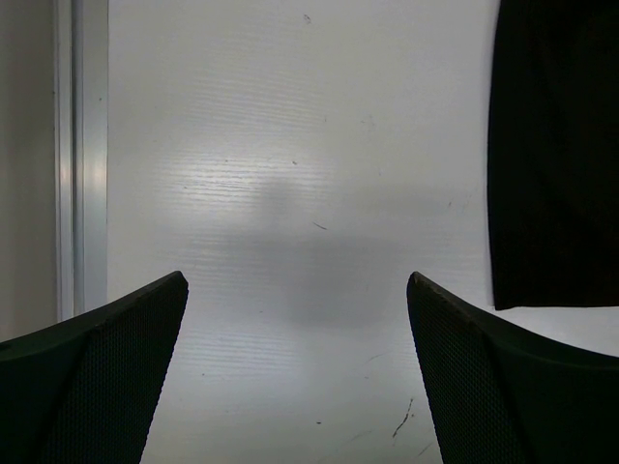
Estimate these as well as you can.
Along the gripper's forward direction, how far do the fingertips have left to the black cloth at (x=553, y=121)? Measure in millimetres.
Around 208 mm forward.
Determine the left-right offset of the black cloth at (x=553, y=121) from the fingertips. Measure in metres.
Looks like 0.219 m right.
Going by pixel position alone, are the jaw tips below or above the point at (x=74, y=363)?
In the photo, the jaw tips are above the point at (x=74, y=363).
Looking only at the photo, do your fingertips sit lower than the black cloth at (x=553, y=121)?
Yes.
